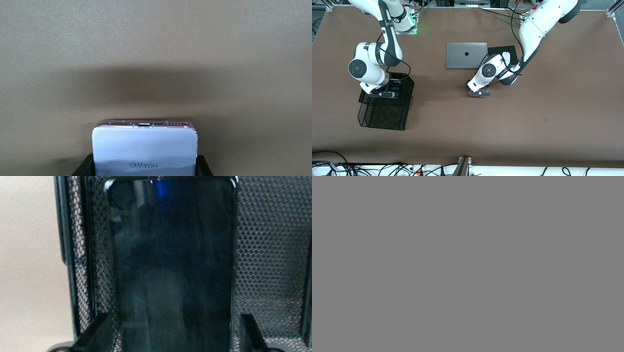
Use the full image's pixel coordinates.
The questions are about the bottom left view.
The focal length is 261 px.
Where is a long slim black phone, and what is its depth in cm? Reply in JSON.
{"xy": [170, 269], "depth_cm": 13.9}
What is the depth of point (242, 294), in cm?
29.6
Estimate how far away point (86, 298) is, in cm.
15.5
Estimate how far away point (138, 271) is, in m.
0.14
